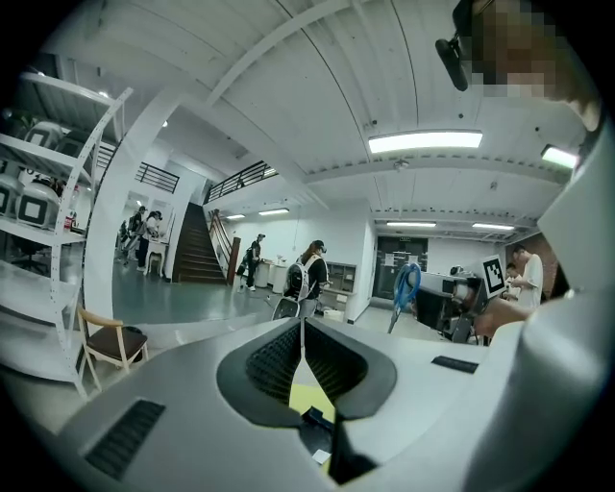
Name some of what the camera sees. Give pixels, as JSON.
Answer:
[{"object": "scissors", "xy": [405, 289]}]

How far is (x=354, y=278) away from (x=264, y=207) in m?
3.55

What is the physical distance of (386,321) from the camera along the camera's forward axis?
3227 millimetres

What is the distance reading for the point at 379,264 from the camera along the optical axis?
5183 millimetres

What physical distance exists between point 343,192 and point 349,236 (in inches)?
40.95

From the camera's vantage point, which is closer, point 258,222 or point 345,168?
point 345,168

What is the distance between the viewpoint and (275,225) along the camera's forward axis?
461.5 centimetres

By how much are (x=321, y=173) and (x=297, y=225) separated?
1.92 meters

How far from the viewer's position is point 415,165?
5.384 ft

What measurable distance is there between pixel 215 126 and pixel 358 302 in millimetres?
4162

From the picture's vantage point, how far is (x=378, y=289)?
5.02 meters

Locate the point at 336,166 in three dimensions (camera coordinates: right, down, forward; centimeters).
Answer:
(54.8, -138.9, 231.3)

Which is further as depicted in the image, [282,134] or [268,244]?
[268,244]

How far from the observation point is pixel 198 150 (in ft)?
15.80

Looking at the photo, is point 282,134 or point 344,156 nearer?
point 282,134

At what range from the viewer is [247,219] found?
5.46 meters

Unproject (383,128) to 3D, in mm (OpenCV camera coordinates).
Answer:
(957, -1442, 1351)

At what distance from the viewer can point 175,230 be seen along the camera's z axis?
255.7 centimetres
